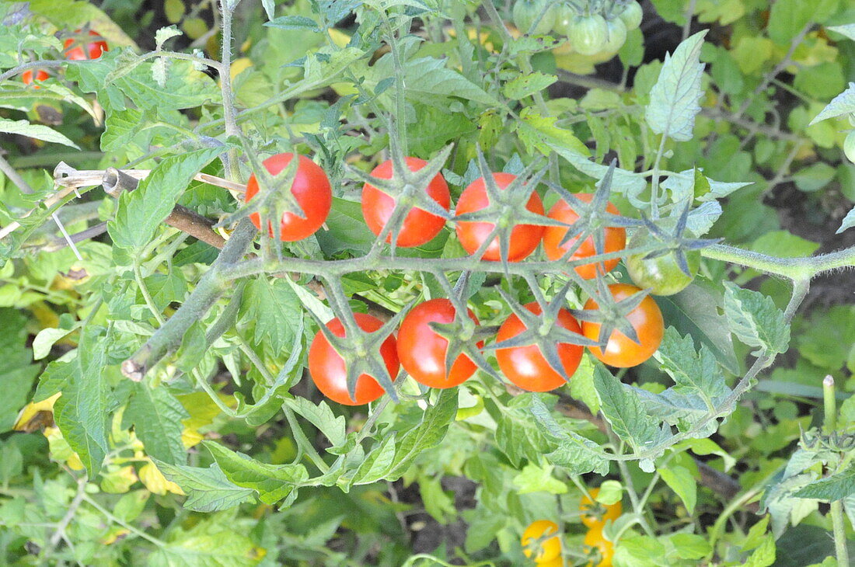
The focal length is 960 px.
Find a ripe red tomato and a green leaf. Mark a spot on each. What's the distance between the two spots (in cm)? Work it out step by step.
Ripe red tomato: pixel (336, 370), depth ≈ 32.3 cm
Green leaf: pixel (86, 402), depth ≈ 32.6 cm
Offset across the image ≈ 8.6 cm
Depth offset = 32.6 - 32.3 = 0.3 cm
Total distance = √(offset across the image² + depth offset²) = √(8.6² + 0.3²) = 8.6 cm
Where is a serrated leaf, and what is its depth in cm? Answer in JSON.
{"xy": [155, 198], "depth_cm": 30.8}
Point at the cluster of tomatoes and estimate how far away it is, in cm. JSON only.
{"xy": [441, 311], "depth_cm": 31.3}
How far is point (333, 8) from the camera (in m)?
0.331
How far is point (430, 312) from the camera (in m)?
0.313
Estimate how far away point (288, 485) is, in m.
0.341
